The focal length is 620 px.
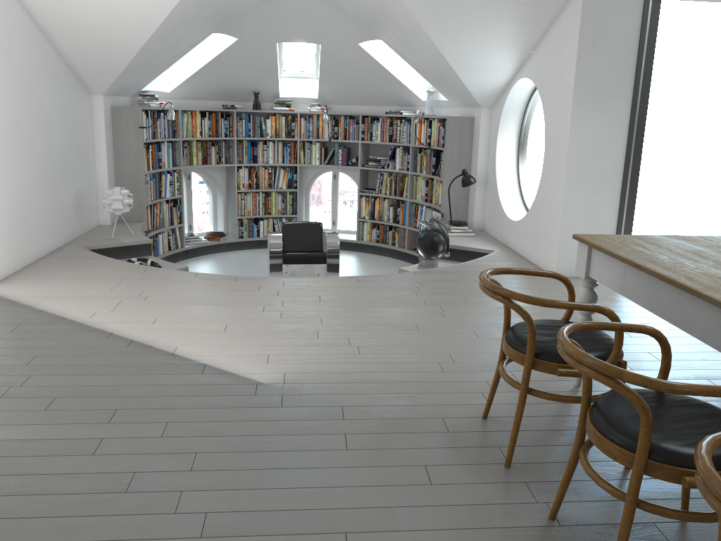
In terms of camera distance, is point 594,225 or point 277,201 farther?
point 277,201

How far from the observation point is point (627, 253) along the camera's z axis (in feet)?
9.07

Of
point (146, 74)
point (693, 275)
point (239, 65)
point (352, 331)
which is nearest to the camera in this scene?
point (693, 275)

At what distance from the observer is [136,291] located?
15.5 feet

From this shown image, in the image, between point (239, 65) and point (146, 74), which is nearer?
point (146, 74)

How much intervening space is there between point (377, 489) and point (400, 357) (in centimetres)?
131

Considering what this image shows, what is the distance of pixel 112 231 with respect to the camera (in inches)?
273

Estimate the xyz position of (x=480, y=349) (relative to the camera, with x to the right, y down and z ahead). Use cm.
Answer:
(72, 59, 376)

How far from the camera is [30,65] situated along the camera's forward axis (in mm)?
5416

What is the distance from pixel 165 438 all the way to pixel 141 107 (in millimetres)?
5553

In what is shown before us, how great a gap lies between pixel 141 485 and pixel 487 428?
58.0 inches

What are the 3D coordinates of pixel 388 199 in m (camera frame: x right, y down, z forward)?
(0.40, -0.76, 9.08)

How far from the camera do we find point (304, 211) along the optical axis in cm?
994

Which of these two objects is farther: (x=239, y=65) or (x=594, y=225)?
(x=239, y=65)

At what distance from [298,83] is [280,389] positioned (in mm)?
6947

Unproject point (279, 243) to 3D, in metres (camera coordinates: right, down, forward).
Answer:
(-0.94, -0.10, 7.21)

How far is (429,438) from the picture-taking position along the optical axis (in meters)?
2.71

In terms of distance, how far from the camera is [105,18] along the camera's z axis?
5478 mm

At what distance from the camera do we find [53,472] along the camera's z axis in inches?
93.5

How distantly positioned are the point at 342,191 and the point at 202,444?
102 feet

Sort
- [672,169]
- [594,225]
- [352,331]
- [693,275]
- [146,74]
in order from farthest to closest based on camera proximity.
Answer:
[672,169]
[146,74]
[594,225]
[352,331]
[693,275]

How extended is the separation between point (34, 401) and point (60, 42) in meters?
4.18

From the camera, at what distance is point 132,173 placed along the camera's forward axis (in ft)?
24.5
